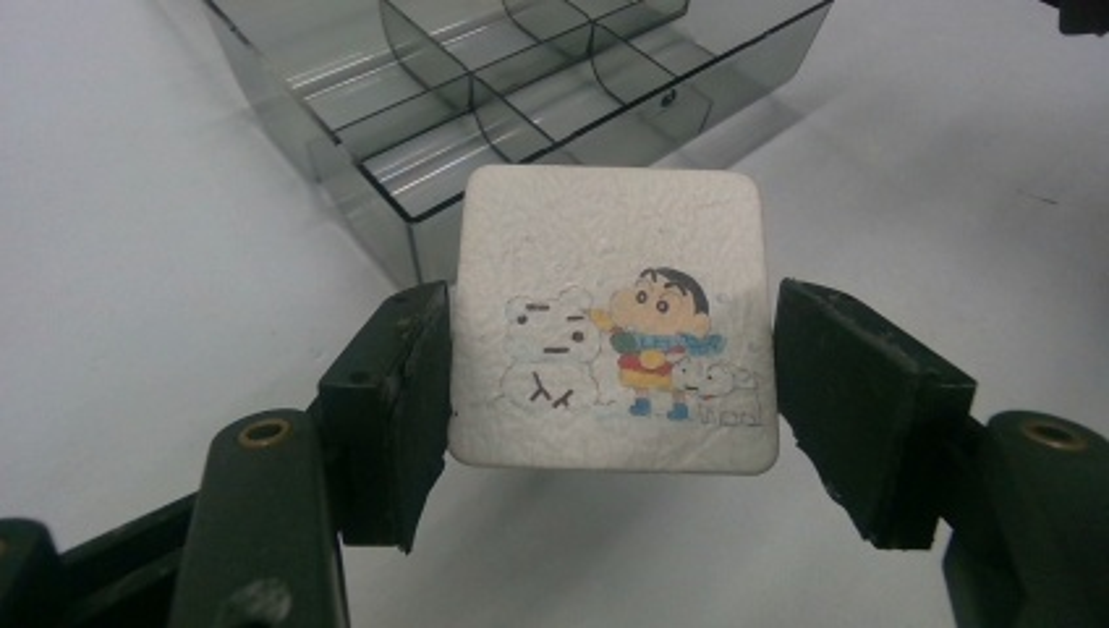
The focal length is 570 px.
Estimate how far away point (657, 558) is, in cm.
13.8
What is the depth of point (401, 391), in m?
0.07
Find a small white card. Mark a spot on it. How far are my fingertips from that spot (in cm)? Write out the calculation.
Where the fingertips would meet: at (603, 351), depth: about 11.4 cm
Small white card: at (613, 367), depth: about 9.0 cm
Ahead = object depth - fingertip depth = 9.0 - 11.4 = -2.4 cm
Right of the fingertips: about 0.0 cm
Down from the fingertips: about 0.1 cm
Total distance = sqrt(ahead^2 + right^2 + down^2) = sqrt((-2.4)^2 + 0.0^2 + 0.1^2) = 2.4 cm
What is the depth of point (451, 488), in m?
0.14
